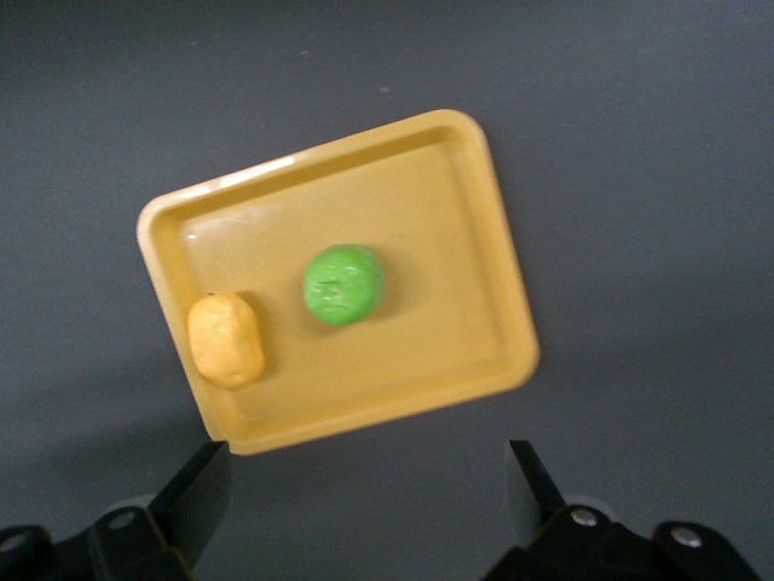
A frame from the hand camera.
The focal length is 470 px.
The z-distance from the camera to the tray is 0.446 m.
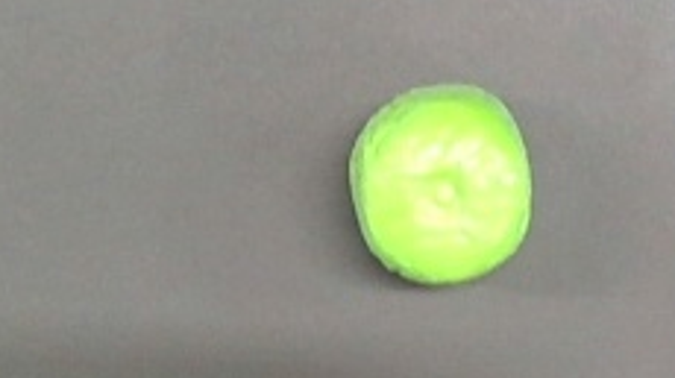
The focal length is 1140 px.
The z-distance from the camera to the apple is 0.386 m.
